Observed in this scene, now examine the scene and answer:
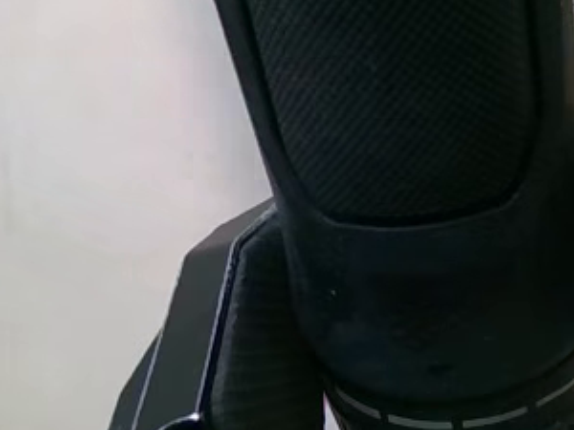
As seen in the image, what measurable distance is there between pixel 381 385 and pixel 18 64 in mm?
120

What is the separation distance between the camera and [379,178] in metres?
0.07

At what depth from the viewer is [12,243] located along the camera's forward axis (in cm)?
18.6

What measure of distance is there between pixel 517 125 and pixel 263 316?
33mm

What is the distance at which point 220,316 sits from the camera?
0.07 meters

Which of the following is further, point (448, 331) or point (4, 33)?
point (4, 33)

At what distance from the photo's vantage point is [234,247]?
0.08 metres

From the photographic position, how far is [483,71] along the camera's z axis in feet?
0.20

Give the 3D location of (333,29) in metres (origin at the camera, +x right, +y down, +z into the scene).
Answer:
(0.004, -0.015, 0.060)

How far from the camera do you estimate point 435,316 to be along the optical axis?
73mm

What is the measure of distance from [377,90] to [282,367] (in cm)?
3.3

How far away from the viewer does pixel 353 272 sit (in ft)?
0.24

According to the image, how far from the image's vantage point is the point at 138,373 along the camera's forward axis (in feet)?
0.24

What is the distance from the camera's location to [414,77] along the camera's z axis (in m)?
0.06

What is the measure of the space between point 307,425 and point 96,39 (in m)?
0.10

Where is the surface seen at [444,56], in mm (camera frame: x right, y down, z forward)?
(13, -13, 60)

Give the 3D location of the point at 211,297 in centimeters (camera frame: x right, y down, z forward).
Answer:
(-0.7, 0.8, 7.8)

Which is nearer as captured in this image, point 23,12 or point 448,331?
point 448,331

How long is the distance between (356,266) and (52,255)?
12.3 centimetres
